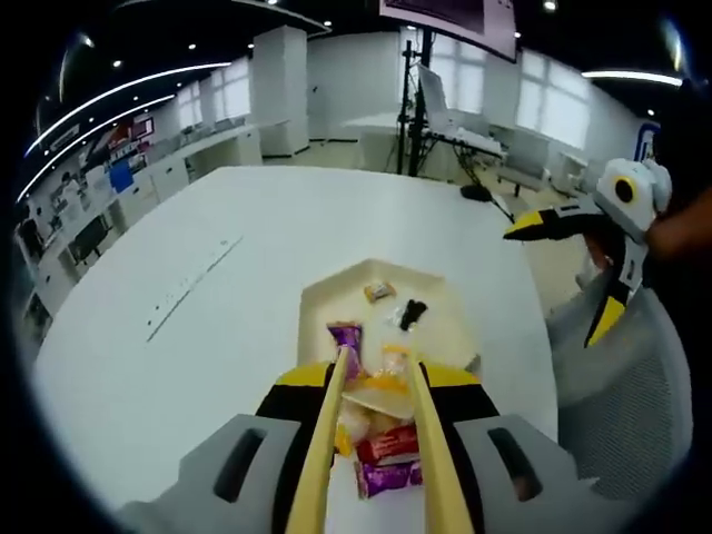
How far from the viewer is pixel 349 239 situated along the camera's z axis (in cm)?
43.5

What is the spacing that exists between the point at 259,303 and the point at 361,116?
466.9 cm

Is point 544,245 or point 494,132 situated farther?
point 494,132

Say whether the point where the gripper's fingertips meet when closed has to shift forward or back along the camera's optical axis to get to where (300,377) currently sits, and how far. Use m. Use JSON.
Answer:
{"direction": "back", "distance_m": 0.037}

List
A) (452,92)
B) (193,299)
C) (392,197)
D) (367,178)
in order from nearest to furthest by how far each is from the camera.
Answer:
(193,299)
(392,197)
(367,178)
(452,92)

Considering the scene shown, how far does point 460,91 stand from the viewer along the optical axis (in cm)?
319.8

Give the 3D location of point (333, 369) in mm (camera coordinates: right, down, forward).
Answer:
(-19, 48, 99)

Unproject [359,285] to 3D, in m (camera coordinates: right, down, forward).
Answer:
(-0.020, 0.030, 0.332)

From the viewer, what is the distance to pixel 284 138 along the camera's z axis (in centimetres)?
350.0

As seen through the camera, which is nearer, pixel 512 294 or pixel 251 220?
pixel 512 294

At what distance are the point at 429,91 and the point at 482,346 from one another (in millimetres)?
808

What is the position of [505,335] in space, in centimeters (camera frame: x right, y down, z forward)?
(17.9, 9.8, 27.5)

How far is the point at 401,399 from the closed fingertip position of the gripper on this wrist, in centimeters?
11.1

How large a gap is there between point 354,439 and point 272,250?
34.5 centimetres

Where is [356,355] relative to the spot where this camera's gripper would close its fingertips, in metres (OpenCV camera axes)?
(-0.016, 0.046, 0.110)

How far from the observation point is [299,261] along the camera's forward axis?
38.1cm

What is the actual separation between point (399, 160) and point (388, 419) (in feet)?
5.853

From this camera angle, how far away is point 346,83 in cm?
353.7

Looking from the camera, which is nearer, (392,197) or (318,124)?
(392,197)

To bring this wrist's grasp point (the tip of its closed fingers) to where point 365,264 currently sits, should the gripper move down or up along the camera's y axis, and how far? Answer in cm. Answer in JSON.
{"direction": "up", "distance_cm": 5.0}

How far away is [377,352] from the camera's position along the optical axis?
0.256m

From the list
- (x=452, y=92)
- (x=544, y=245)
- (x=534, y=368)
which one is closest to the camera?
(x=534, y=368)

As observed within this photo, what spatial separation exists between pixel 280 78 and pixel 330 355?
449.6cm

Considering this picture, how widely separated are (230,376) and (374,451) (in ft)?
0.601

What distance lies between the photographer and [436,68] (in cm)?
302.9

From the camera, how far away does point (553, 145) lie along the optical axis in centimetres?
306.3

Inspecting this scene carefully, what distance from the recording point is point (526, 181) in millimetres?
2010
